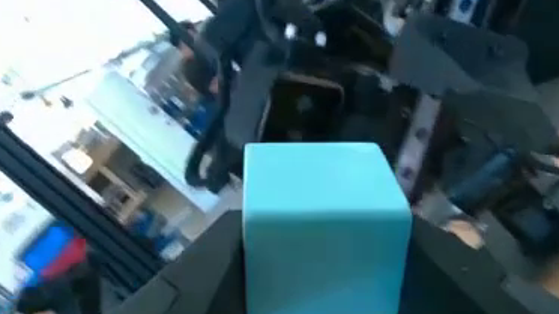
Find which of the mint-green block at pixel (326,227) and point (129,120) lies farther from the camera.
Probably point (129,120).
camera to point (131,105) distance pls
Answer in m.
Estimated at 4.987 m.
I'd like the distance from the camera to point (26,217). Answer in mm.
I'd say 4430 mm.
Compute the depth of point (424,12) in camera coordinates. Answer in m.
About 0.211 m from the camera.
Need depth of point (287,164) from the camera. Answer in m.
Around 0.105 m.
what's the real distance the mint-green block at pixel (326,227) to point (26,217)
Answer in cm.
That's roughly 496.3 cm.
